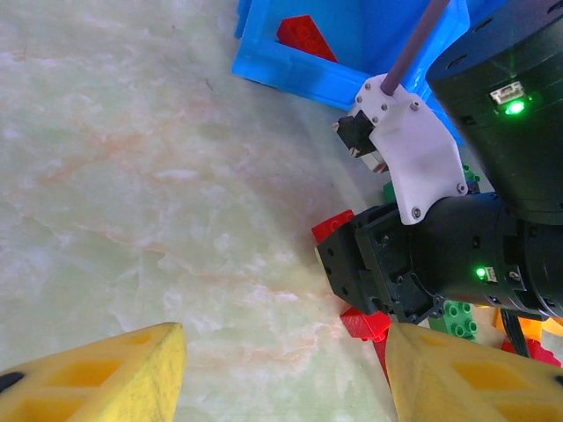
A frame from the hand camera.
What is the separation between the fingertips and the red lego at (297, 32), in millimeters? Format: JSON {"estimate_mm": 296}
